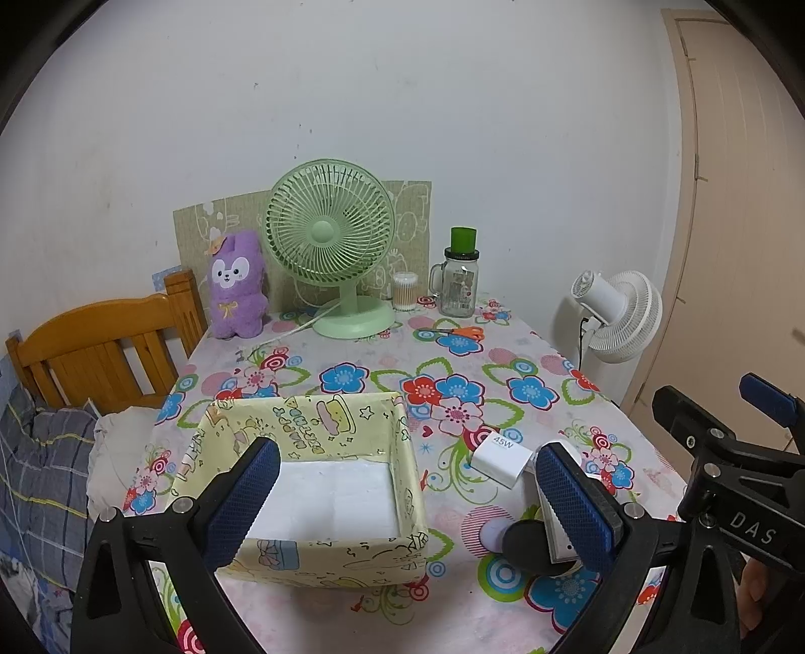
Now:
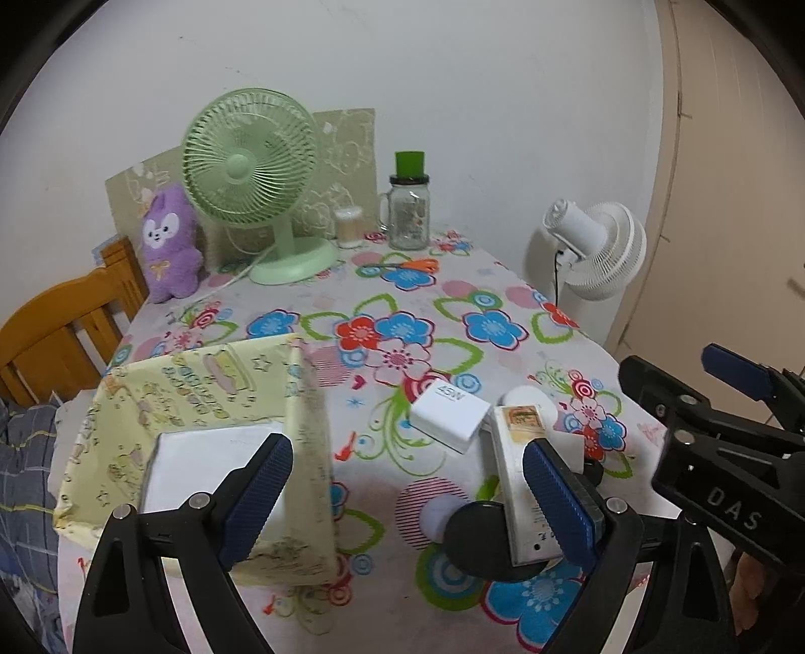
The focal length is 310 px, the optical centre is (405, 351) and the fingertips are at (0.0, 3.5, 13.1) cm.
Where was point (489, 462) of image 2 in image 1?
[530, 495]
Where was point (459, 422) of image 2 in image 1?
[509, 465]
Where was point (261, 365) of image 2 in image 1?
[366, 414]
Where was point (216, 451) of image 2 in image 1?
[305, 480]
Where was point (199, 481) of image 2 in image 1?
[290, 505]
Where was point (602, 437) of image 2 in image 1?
[615, 479]
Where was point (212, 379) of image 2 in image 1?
[319, 421]
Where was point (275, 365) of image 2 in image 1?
[377, 415]
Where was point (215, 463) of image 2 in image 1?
[305, 490]
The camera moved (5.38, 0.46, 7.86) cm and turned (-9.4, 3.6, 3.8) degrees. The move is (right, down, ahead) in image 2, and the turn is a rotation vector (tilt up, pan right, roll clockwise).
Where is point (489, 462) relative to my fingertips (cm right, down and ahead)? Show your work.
Match in image 1: (530, 495)
Lens distortion: too large to triangulate
Estimated depth: about 23.7 cm
Right of the camera: about 6.9 cm
Down from the camera: about 9.1 cm
Offset = (right, down, depth) - fingertips = (6.9, 9.1, 23.7) - (0.0, 3.5, 13.1) = (6.9, 5.6, 10.6) cm
Between the fingers? no
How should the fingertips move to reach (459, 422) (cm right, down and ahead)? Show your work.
Match in image 1: (509, 465)
Lens distortion: too large to triangulate
Estimated depth: about 23.8 cm
Right of the camera: about 4.3 cm
Down from the camera: about 5.6 cm
Offset = (right, down, depth) - fingertips = (4.3, 5.6, 23.8) - (0.0, 3.5, 13.1) = (4.3, 2.1, 10.7) cm
Between the fingers? no
